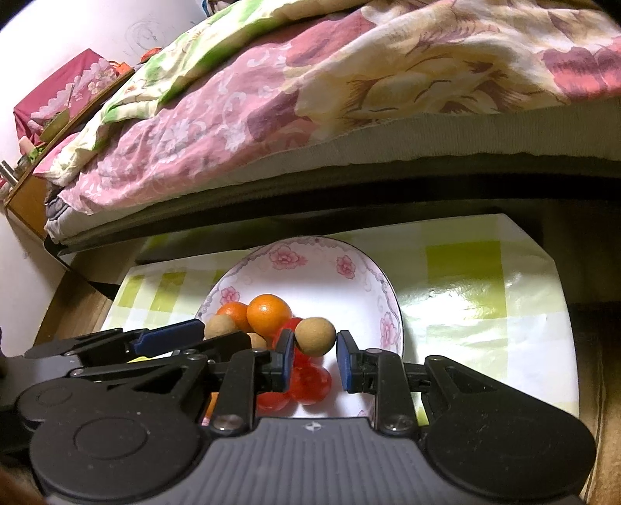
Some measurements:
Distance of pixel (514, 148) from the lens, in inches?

5.2

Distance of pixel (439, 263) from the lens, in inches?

7.7

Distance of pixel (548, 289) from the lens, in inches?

5.8

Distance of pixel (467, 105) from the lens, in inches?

4.5

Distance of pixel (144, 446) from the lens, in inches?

1.7

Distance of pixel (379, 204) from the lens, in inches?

7.8

